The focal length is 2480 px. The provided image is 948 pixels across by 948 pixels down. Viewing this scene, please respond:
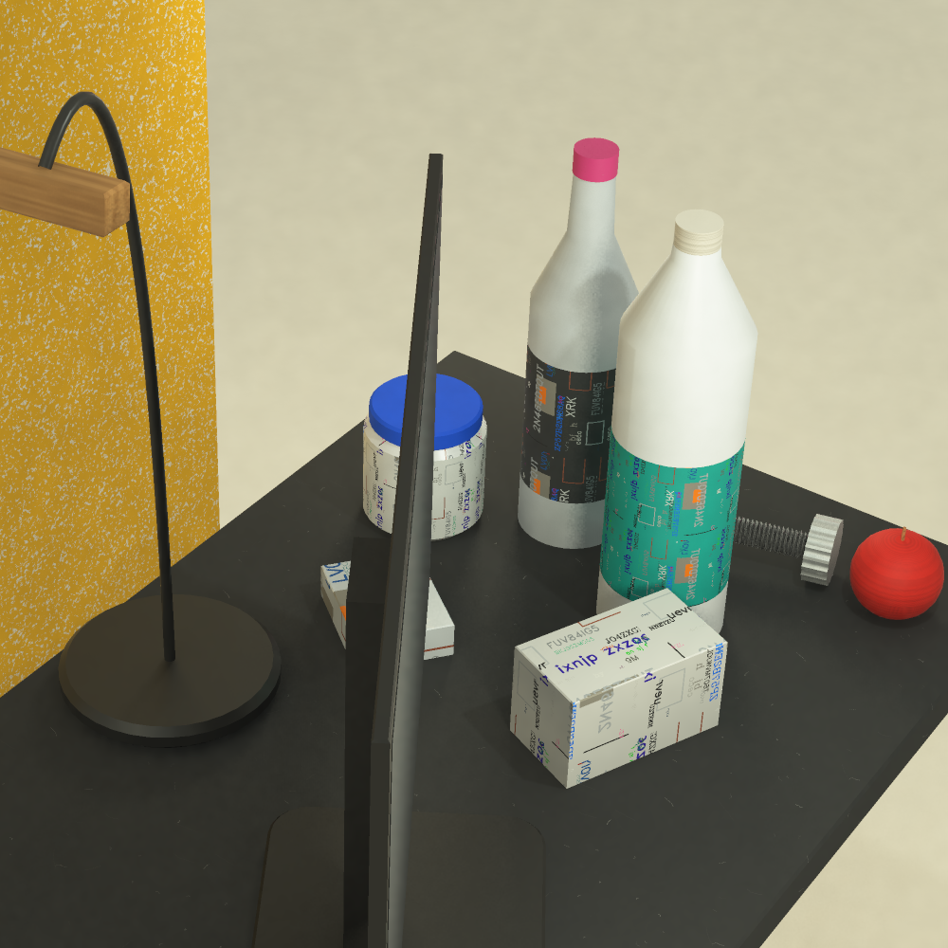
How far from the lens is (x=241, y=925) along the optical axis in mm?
1461

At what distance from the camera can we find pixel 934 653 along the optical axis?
5.548 feet

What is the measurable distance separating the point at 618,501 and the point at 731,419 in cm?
10.0

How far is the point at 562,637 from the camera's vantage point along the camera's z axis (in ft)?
5.177

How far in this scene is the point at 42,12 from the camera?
5.946 ft

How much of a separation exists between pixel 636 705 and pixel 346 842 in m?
0.270

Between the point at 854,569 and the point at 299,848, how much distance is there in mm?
450

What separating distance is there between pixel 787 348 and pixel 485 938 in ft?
5.930

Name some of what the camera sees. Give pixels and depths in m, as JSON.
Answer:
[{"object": "bolt", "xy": [797, 544], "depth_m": 1.739}, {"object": "jar", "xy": [449, 460], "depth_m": 1.730}]

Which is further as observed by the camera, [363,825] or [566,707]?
[566,707]

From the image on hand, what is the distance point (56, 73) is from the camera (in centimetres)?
185.0

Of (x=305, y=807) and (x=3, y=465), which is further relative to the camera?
(x=3, y=465)

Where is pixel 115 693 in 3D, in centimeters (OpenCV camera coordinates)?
(-23.1, 14.1, 159.9)

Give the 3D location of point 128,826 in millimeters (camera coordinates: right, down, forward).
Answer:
(-212, 217, 1526)

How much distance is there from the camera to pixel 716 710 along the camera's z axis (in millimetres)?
1612

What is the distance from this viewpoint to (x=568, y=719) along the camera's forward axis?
1.537 meters

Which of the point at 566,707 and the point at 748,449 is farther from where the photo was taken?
the point at 748,449

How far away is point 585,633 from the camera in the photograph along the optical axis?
158.2 centimetres
